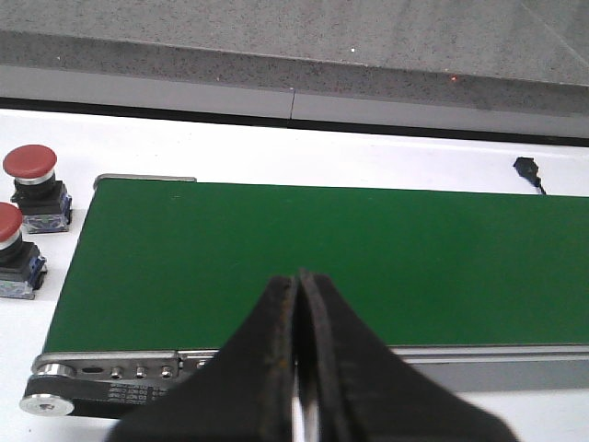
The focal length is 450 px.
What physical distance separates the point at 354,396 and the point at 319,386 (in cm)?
1.5

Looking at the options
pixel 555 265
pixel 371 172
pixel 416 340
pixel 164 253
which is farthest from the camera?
pixel 371 172

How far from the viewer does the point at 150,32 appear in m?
0.489

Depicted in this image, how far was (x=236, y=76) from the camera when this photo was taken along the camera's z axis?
50.8 centimetres

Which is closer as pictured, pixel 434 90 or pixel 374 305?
pixel 374 305

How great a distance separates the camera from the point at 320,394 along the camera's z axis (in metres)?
0.074

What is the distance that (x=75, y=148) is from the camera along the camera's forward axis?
1.590ft

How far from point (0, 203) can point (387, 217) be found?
0.292 metres

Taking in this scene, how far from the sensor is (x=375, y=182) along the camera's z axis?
1.687ft

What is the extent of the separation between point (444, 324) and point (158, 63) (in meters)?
0.386

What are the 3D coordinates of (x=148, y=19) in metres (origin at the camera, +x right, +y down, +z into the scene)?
(-0.164, -0.202, 0.510)

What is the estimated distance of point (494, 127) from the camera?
599 millimetres

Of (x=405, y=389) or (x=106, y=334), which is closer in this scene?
(x=405, y=389)

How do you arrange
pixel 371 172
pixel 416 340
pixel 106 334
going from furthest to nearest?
1. pixel 371 172
2. pixel 416 340
3. pixel 106 334

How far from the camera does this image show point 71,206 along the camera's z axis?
1.404 feet

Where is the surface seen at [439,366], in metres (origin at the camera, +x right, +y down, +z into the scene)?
(0.099, 0.113, 0.311)

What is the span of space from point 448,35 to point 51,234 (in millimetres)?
518

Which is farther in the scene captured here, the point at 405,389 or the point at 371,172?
the point at 371,172

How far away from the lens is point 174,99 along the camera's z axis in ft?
1.745

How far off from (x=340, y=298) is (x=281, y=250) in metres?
0.238

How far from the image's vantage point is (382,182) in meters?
0.516

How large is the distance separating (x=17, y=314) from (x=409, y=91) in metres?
0.449

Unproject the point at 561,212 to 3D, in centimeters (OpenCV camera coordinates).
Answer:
(23.9, 1.0, 40.8)
